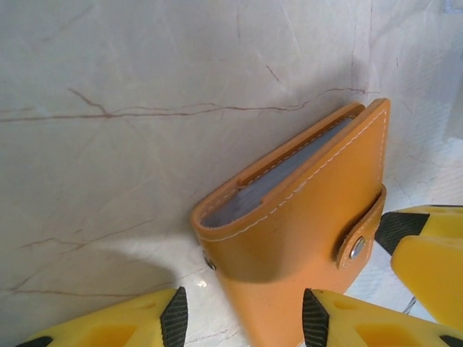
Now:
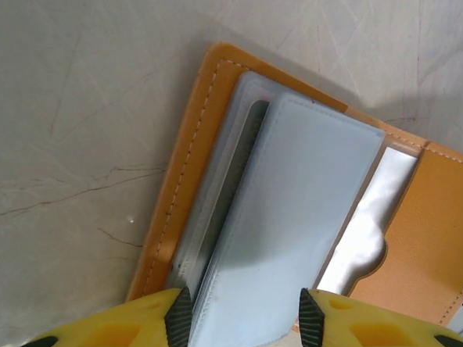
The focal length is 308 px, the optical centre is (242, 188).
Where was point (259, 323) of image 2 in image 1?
out of view
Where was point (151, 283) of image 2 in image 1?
moved
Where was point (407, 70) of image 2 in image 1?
[358, 23]
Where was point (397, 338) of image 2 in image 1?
on the gripper
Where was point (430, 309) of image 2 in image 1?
hidden
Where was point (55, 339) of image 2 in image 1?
on the gripper
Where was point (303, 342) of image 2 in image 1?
on the gripper
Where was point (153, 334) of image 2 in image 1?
on the gripper
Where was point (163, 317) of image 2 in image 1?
on the gripper
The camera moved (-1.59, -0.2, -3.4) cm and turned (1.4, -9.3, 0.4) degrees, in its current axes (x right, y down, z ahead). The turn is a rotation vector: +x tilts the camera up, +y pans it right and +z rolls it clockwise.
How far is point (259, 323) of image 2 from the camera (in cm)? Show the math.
In image 1: out of view, so can't triangulate
Depth by eye: about 12.0 cm
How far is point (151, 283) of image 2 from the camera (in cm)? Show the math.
In image 1: it moved, so can't triangulate
Depth by eye: about 9.2 cm
